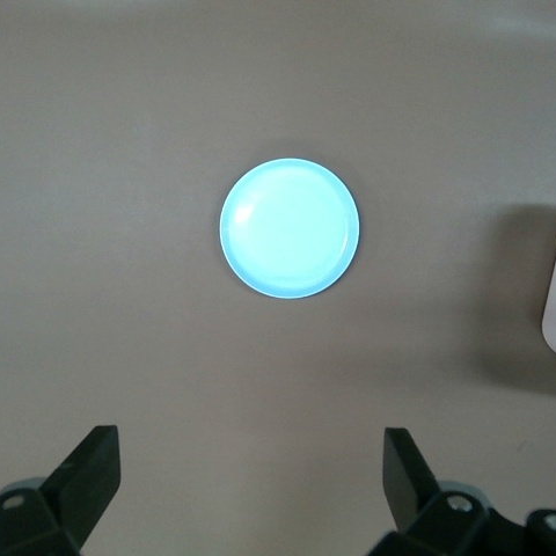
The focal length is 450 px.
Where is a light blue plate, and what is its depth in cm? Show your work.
Location: (290, 214)
Opposite edges: (289, 159), (289, 298)
Size in pixels = 298 - 159 = 139 px
Real size: about 18.5 cm
Depth = focal length * real size / size in pixels = 450 * 18.5 / 139 = 59.9 cm
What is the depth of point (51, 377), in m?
0.647
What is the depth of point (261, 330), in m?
0.631
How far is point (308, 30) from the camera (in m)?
0.593
